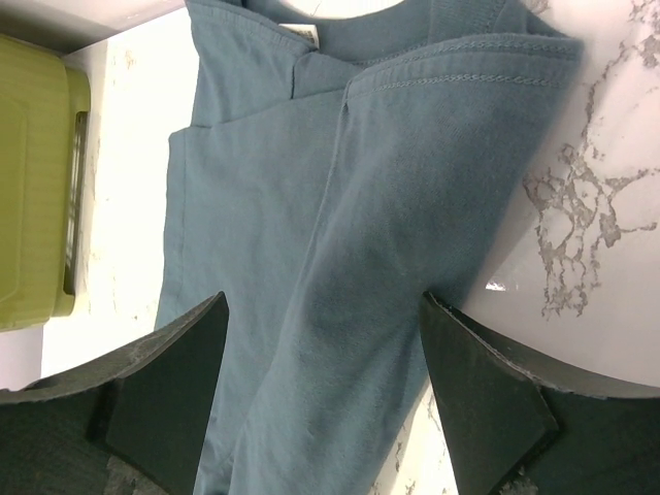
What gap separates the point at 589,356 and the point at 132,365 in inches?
4.86

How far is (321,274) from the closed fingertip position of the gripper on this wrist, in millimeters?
11

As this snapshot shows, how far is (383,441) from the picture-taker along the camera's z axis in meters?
0.16

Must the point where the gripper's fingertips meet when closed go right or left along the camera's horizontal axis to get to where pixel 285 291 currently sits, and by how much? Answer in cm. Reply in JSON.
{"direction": "left", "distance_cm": 2.1}

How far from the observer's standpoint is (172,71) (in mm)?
320

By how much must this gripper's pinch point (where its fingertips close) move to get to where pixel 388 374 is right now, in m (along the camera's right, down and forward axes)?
(0.025, 0.027, 0.004)

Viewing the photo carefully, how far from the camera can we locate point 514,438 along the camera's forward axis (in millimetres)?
76

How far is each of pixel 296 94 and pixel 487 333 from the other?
6.06 inches

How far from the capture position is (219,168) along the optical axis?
0.844 ft

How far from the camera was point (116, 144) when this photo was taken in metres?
0.42

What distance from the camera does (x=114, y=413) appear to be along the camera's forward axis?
0.234 feet

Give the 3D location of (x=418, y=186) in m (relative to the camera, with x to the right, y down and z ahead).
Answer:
(0.029, -0.020, 0.129)

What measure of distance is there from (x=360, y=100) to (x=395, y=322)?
0.09m

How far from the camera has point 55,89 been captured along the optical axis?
456 millimetres

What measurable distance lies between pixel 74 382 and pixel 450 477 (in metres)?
0.13

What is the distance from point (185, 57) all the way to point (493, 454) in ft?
1.06

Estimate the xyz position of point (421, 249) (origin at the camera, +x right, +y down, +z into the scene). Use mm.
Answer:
(31, 0, 135)

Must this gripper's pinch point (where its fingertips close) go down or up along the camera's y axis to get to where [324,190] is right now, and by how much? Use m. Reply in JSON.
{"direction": "up", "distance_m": 0.048}

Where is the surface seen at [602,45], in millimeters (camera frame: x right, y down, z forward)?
(80, -59, 116)

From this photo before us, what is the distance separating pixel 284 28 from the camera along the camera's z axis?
0.678 feet

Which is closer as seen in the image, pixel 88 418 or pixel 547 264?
pixel 88 418

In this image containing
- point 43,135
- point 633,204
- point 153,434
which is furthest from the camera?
point 43,135

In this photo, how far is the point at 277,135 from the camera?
214 millimetres

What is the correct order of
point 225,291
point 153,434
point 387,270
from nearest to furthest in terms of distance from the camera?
1. point 153,434
2. point 387,270
3. point 225,291

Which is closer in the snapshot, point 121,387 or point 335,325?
point 121,387

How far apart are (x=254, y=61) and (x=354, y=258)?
148mm

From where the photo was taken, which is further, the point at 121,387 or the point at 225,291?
the point at 225,291
